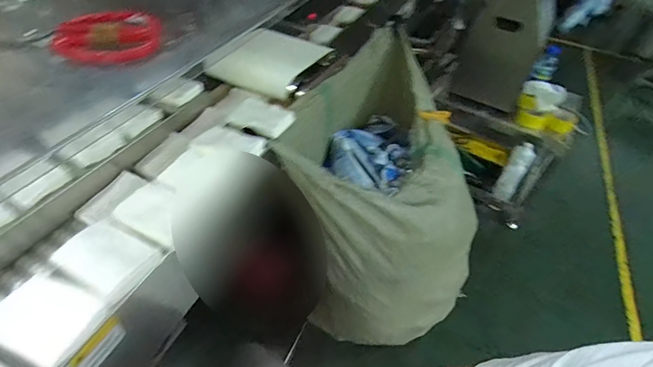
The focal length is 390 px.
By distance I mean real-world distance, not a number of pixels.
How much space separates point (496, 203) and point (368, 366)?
0.994 meters

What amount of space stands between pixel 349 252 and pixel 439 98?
102.0 cm

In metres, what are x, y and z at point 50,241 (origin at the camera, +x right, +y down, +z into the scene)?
(-0.402, 0.085, 0.562)

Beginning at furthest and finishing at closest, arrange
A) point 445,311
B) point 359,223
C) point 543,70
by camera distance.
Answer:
point 543,70, point 445,311, point 359,223

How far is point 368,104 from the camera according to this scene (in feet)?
3.874

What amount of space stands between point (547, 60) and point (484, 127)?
13.61 inches

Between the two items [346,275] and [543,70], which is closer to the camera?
[346,275]

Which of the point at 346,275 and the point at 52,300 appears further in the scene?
the point at 346,275

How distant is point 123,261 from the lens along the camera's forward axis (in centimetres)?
45.5

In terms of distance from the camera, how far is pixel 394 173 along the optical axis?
97.8 cm

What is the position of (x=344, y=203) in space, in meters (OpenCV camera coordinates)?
(0.035, 0.040, 0.753)

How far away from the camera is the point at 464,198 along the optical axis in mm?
982

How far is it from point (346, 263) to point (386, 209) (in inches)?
7.59

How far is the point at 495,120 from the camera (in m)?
1.586

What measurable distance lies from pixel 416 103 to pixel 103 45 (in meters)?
0.835

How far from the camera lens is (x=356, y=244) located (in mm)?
835

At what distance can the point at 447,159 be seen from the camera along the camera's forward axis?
3.269 feet

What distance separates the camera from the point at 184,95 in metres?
0.725

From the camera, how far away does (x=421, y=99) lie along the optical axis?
1.057 m

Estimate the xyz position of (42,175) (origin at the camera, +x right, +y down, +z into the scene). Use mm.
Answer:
(-394, -11, 535)

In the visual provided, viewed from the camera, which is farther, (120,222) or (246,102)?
(246,102)

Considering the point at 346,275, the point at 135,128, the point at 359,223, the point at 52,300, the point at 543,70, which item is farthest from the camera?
the point at 543,70

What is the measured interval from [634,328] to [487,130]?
1.003m
